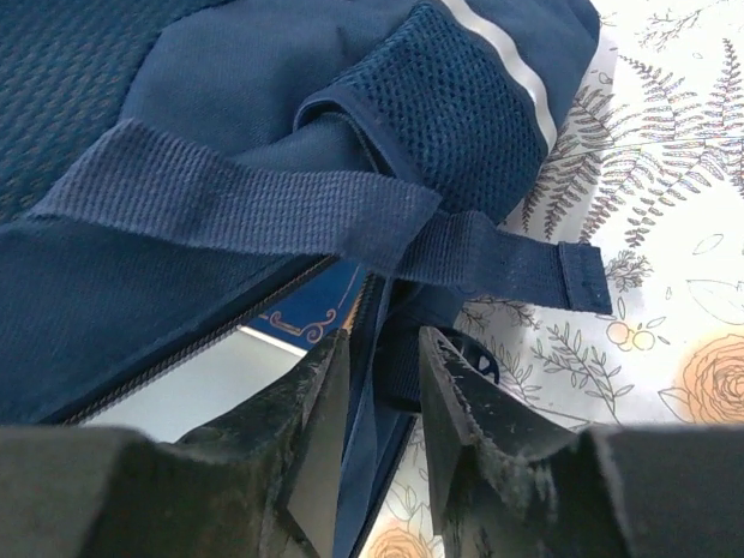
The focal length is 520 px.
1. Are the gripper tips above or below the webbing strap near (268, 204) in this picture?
below
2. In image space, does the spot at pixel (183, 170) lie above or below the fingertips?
above
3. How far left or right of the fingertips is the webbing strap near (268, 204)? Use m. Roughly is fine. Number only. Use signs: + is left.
0.03
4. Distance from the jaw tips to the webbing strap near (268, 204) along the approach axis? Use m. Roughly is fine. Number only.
0.01
